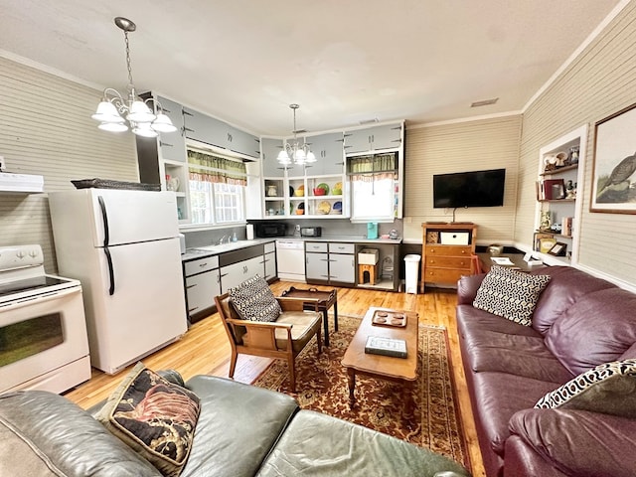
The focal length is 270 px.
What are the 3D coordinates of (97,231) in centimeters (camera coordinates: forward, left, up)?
(229, 188, 6)

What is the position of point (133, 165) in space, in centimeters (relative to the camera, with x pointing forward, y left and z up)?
(337, 231, 92)

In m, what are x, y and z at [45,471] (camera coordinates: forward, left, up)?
(0.65, 0.66, -0.57)

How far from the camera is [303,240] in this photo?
5.06m

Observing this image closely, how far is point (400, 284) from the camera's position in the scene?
4.68 metres

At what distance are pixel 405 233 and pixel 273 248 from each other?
8.28 ft

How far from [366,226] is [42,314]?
447 cm

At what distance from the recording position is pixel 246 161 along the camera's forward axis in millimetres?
5254

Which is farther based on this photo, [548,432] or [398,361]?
[398,361]

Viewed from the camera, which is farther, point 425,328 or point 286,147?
point 286,147

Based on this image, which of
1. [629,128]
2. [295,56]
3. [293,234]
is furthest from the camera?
[293,234]

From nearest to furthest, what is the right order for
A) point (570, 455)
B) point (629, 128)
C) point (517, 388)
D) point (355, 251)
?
point (570, 455) → point (517, 388) → point (629, 128) → point (355, 251)

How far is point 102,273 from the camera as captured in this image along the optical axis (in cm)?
235

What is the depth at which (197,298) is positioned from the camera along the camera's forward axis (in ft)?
11.6

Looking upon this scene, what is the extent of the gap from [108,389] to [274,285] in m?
3.03

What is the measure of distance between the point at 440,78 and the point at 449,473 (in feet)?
11.4

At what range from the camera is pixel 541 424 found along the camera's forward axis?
99 cm

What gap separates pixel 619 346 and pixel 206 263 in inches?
151

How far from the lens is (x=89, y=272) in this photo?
241 cm

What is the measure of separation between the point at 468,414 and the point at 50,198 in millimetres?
4017

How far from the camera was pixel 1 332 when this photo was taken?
74.8 inches

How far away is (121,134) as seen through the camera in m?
3.23

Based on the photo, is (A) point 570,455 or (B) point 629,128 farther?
(B) point 629,128
